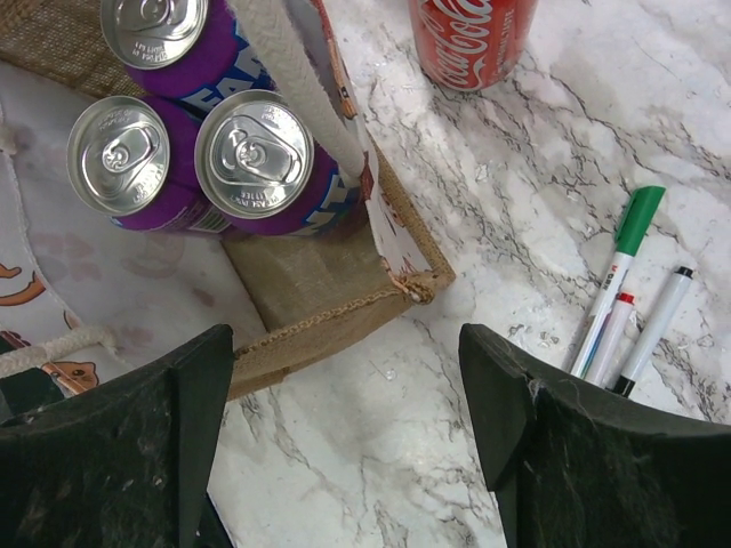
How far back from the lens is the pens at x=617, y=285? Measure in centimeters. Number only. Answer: 25.7
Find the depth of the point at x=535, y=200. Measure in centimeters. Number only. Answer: 27.4
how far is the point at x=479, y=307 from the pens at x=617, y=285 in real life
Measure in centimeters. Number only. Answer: 7.9
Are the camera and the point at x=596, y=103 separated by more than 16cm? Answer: Yes.
